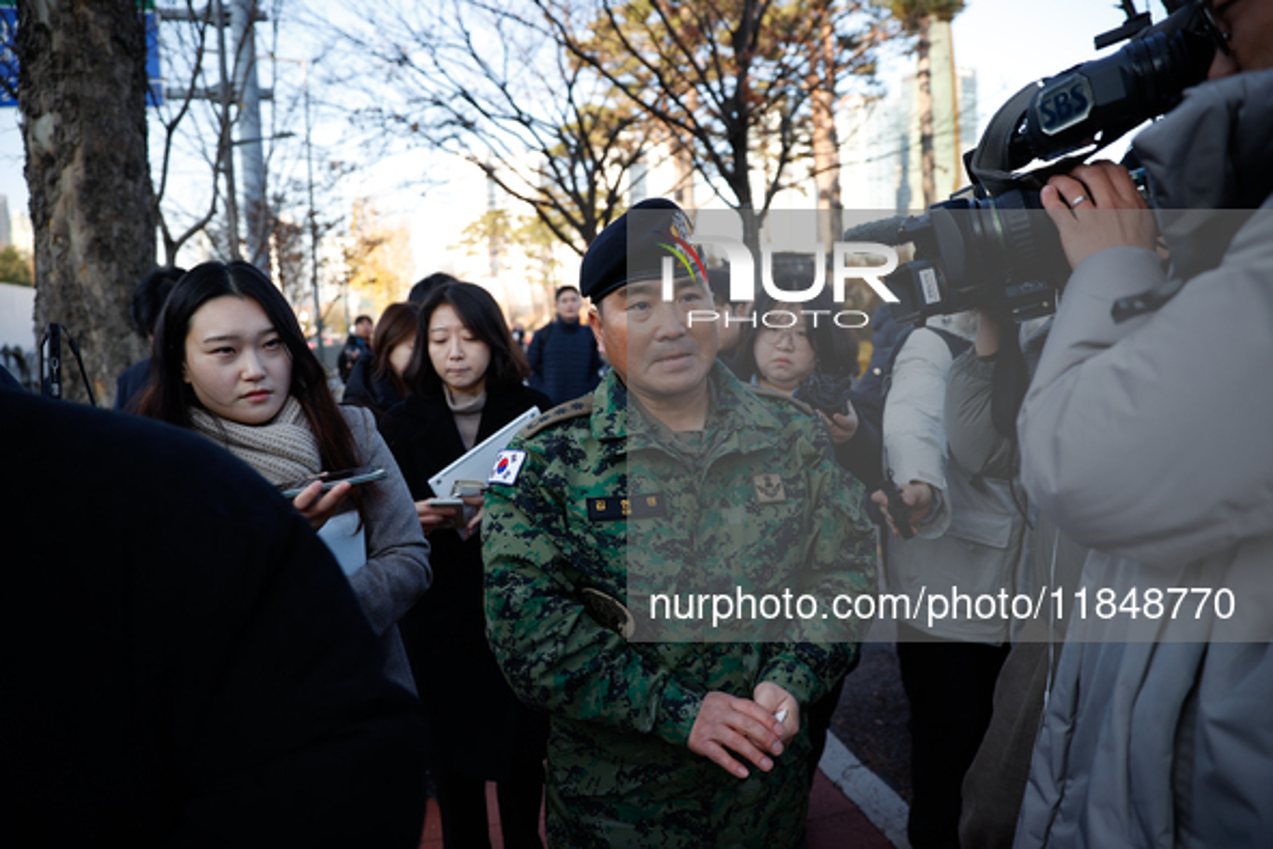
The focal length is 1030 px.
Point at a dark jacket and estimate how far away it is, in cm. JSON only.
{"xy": [455, 606], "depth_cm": 189.9}
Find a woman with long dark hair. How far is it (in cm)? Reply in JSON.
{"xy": [289, 432], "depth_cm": 145.4}
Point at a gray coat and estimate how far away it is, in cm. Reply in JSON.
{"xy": [961, 509], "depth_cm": 176.2}
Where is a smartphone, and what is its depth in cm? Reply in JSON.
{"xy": [334, 479], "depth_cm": 144.3}
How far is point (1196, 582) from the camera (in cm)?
90.1
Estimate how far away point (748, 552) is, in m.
1.33
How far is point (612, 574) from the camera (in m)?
1.31
